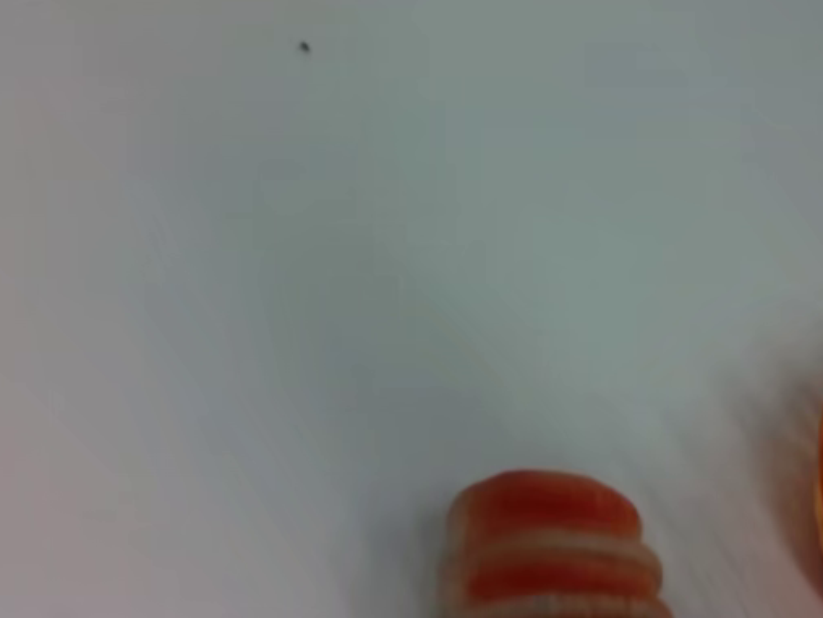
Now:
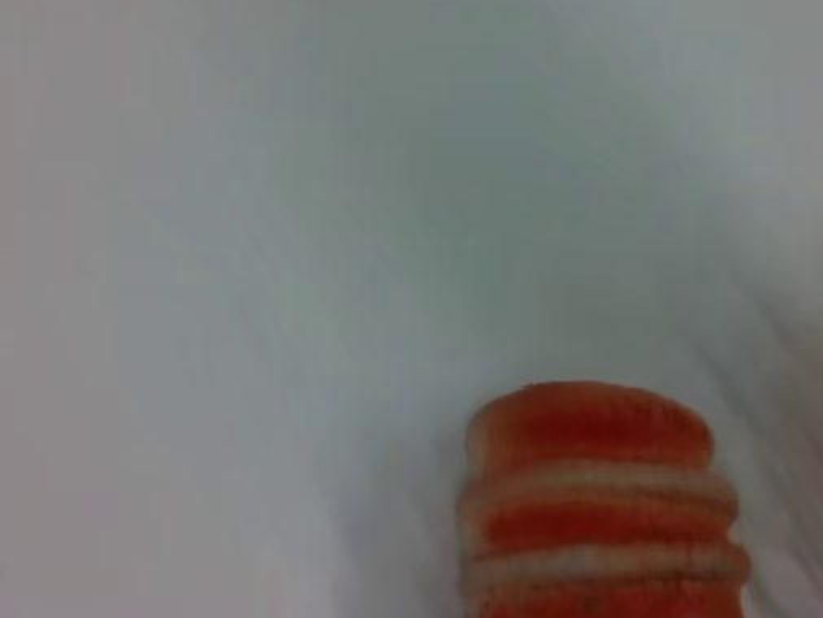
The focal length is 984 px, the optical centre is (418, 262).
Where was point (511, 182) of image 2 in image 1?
[472, 321]
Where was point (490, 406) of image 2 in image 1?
[468, 488]
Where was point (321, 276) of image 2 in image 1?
[322, 390]
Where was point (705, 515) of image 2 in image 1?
[638, 576]
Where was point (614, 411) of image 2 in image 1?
[566, 493]
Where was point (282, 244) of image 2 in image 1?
[290, 362]
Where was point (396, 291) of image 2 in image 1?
[382, 404]
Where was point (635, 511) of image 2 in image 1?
[586, 569]
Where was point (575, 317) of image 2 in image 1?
[526, 431]
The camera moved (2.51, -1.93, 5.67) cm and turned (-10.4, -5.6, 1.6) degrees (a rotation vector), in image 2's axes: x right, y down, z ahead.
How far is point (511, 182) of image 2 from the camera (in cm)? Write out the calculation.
Match in image 1: (472, 321)
Lens distortion: small
With the camera's turn undone = (472, 321) rotated by (10.4, 5.6, -1.6) degrees = (569, 138)
Parallax in x = 569 - 511 = 58 px
Pixels from centre = 569 - 418 = 151 px
Depth = (focal length × move right - pixels from centre × move ahead) / parallax = (984 × 2.51 - 151 × 5.67) / 58 = (2469.84 - 856.17) / 58 = 1613.67 / 58 = 27.8 cm
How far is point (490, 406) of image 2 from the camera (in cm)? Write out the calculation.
Match in image 1: (468, 488)
Lens distortion: small
With the camera's turn undone = (468, 488) rotated by (10.4, 5.6, -1.6) degrees = (567, 304)
Parallax in y = 304 - 406 = -102 px
Pixels from centre = 304 - 262 = 42 px
Depth = (focal length × move down - pixels from centre × move ahead) / parallax = (984 × (-1.93) - 42 × 5.67) / (-102) = (-1899.12 - 238.14) / (-102) = -2137.26 / (-102) = 21.0 cm
